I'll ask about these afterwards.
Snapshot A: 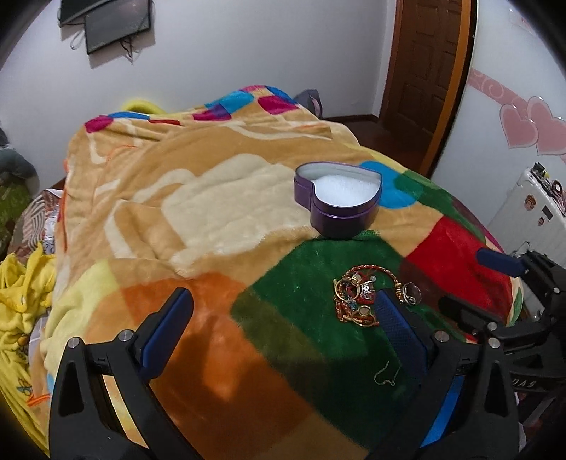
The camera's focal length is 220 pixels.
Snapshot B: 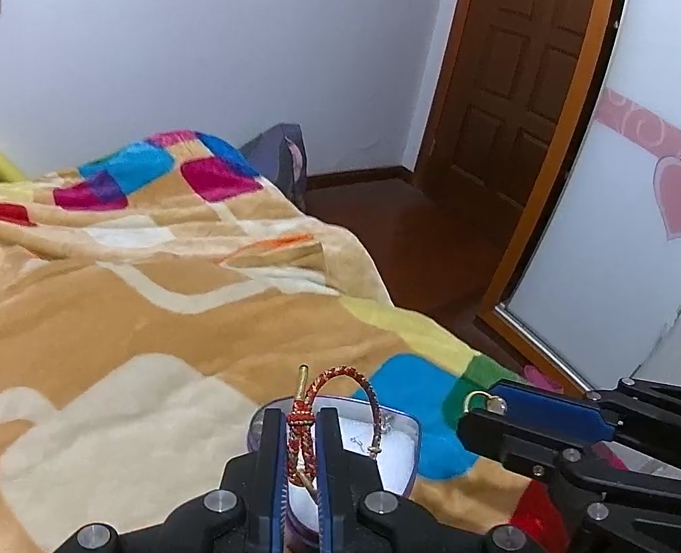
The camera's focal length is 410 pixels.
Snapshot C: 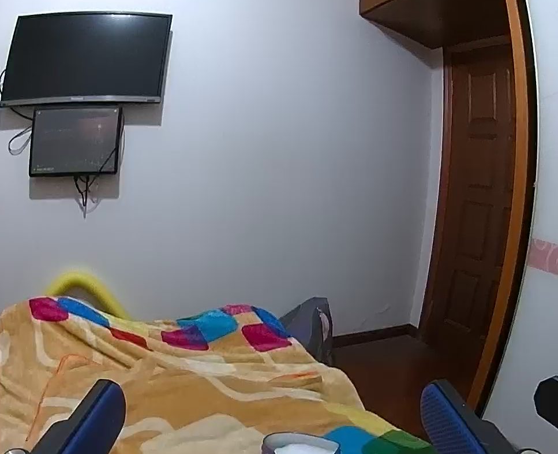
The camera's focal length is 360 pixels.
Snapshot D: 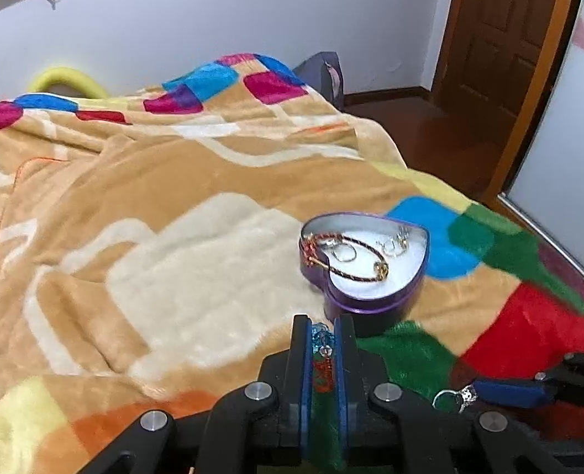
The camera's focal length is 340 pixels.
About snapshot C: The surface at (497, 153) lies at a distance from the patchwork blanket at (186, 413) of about 203 centimeters.
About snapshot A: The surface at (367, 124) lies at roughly 187 centimeters from the camera.
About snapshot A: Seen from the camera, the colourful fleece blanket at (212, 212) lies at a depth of 23 centimeters.
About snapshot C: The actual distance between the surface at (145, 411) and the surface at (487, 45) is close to 244 centimeters.
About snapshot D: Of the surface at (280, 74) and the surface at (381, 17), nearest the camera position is the surface at (280, 74).
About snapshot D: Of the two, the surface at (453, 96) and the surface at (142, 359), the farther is the surface at (453, 96).
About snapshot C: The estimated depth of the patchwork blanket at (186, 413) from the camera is 46 centimeters.
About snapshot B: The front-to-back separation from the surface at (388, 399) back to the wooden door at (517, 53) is 124 centimeters.
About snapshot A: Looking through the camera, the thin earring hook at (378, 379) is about 11 centimeters away.
